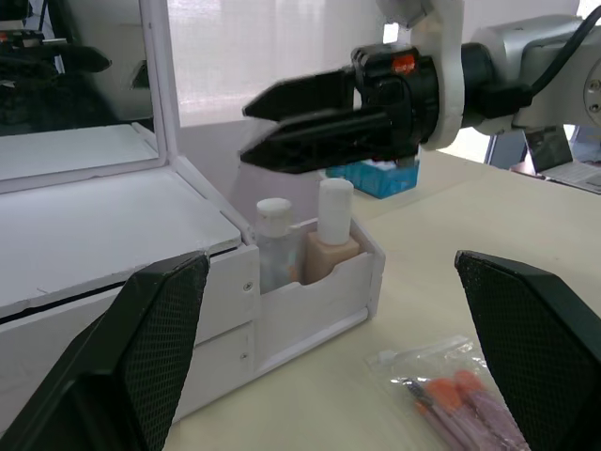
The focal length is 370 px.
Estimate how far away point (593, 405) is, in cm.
5.7
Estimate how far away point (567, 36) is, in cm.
20.0
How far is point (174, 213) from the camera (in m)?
0.221
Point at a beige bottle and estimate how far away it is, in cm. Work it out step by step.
Location: (331, 244)
Edges: (332, 178), (332, 269)
Size in pixels = 269 - 178 = 91 px
Actual size ≈ 6.8 cm
Distance = focal length · actual size / size in pixels = 370 · 6.8 / 91 = 27.6 cm
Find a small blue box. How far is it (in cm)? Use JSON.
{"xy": [382, 180], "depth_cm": 52.3}
